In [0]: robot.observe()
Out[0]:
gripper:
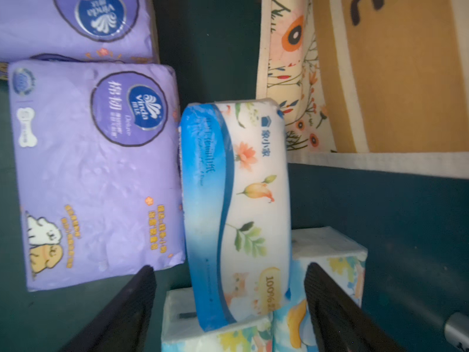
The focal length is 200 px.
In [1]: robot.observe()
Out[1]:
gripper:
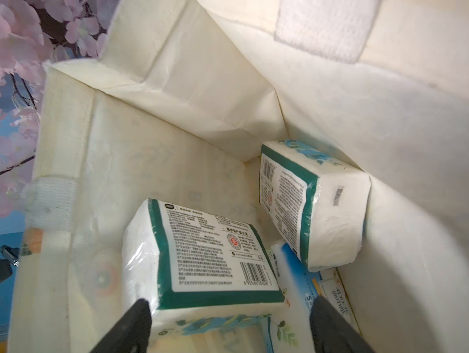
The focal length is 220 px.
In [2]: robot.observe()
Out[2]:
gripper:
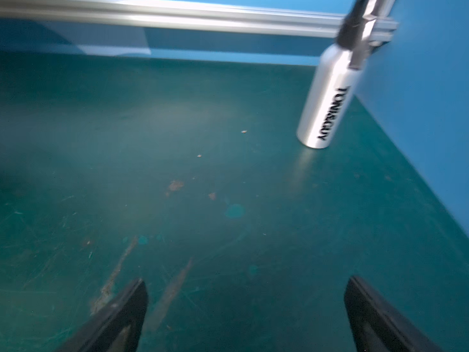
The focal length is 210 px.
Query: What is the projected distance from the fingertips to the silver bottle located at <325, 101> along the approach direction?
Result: 0.206 metres
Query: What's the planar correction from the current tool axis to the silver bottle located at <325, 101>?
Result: Right: 0.101 metres, then up: 0.045 metres
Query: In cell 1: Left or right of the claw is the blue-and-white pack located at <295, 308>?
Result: Right
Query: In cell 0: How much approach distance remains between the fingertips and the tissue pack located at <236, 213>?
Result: 0.033 metres
